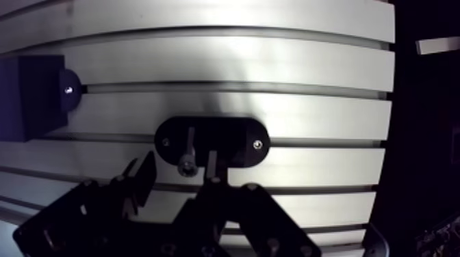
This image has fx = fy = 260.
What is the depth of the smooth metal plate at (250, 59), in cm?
23.1
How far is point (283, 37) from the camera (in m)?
0.22
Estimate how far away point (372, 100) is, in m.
0.23
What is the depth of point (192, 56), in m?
0.22
